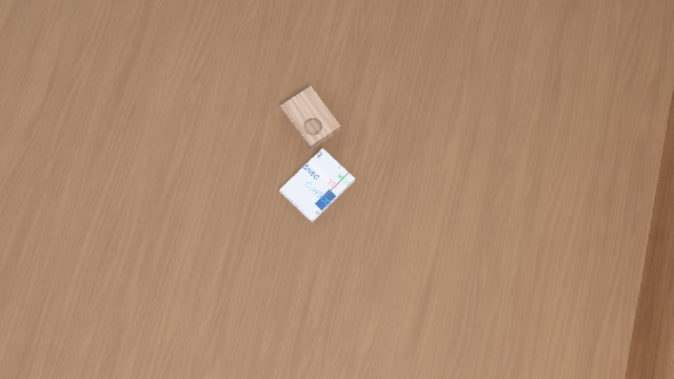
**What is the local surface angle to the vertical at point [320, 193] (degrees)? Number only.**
90

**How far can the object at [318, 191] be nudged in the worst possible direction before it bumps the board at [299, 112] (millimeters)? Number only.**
8

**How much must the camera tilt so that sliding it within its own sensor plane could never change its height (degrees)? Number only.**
15

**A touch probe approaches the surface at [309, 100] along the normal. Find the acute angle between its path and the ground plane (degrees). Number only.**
90

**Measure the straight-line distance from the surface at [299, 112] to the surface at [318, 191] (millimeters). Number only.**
107

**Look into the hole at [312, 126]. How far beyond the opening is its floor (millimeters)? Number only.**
10

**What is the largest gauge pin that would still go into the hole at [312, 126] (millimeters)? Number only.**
24

